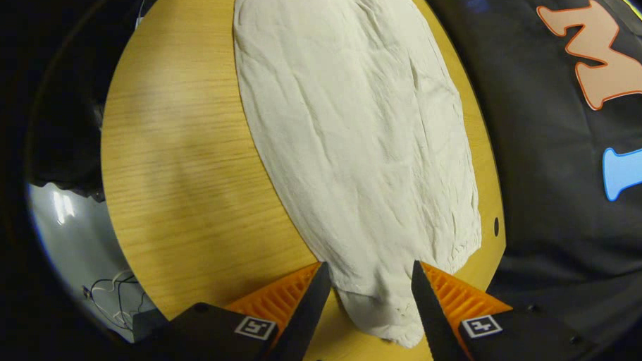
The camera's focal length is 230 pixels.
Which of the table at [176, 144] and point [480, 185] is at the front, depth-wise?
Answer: The table at [176, 144].
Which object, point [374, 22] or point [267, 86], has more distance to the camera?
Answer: Point [374, 22].
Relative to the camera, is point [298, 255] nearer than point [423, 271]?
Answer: No.
